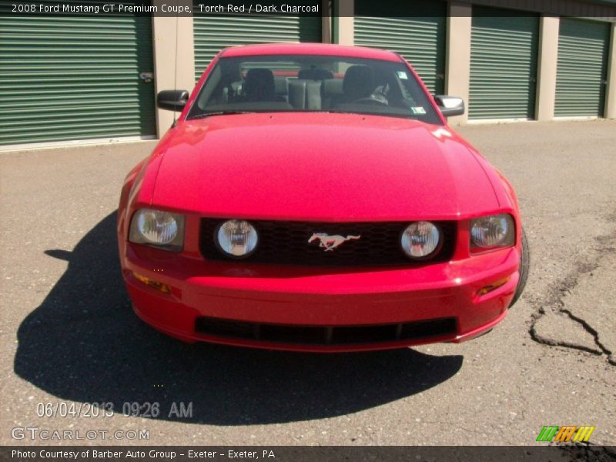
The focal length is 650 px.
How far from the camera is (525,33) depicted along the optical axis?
16672 millimetres

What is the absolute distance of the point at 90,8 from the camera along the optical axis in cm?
1009

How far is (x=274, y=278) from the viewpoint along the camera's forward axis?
8.40ft

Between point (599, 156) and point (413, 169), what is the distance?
8378 mm

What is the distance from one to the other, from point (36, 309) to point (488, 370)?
2.44m

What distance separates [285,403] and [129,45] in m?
9.08

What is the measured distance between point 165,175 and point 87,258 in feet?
6.29

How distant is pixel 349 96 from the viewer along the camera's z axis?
162 inches

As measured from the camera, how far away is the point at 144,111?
35.7 ft

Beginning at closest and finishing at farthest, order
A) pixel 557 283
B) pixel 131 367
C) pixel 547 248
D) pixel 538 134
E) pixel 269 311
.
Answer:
1. pixel 269 311
2. pixel 131 367
3. pixel 557 283
4. pixel 547 248
5. pixel 538 134

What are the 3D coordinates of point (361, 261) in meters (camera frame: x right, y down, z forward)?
(0.22, 0.12, 2.67)

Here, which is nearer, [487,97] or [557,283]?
[557,283]

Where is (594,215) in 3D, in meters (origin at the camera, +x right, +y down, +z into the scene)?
(2.66, -0.15, 6.06)

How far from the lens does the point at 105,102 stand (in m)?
10.5

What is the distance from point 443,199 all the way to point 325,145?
2.31ft

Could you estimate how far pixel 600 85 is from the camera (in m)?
19.1

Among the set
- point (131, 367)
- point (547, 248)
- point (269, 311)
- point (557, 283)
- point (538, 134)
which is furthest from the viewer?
point (538, 134)

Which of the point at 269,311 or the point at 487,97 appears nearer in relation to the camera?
the point at 269,311

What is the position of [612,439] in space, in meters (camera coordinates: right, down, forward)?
(1.18, 0.81, 2.52)

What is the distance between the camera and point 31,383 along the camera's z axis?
2.83 m

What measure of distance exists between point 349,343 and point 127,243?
3.42 feet

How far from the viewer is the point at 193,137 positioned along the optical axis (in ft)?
11.0
